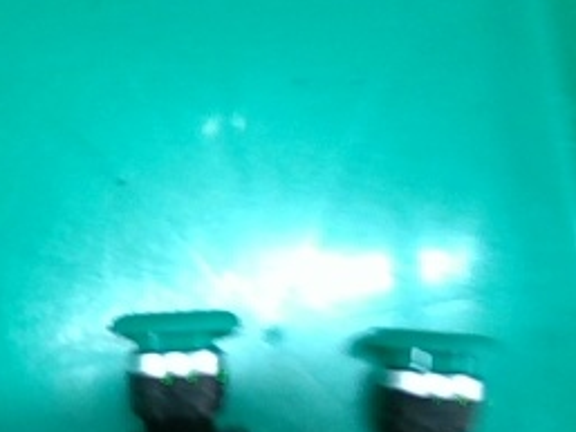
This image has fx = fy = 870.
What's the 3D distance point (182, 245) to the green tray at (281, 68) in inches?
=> 2.6
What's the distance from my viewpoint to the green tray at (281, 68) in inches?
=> 11.5
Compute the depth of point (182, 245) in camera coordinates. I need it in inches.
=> 11.1
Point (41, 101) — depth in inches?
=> 11.2
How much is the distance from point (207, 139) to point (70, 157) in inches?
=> 1.8
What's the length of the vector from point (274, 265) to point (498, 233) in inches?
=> 2.9
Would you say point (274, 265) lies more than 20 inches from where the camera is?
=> No
